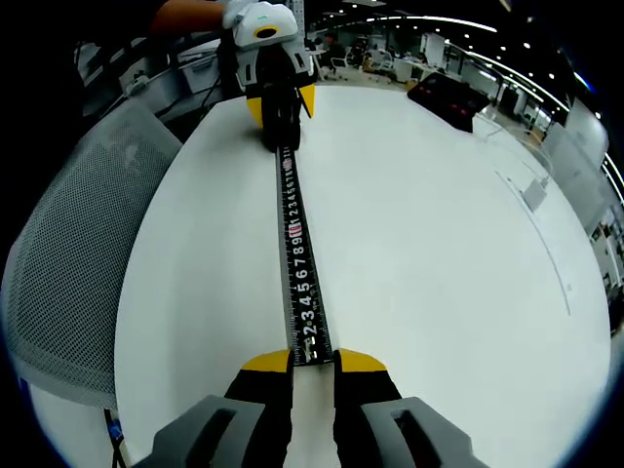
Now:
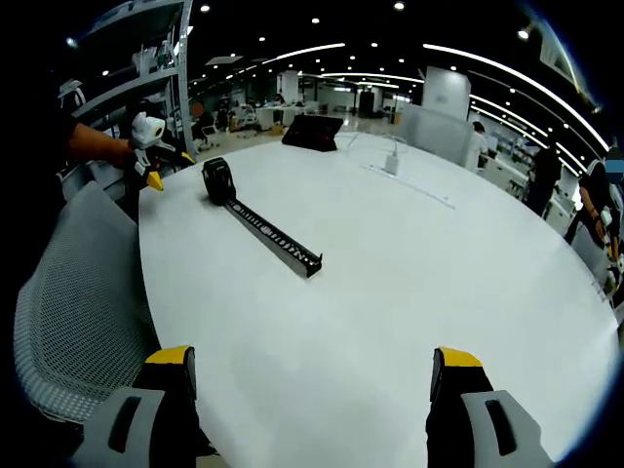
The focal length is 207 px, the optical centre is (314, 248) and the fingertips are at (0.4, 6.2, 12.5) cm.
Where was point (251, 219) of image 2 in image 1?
[289, 191]
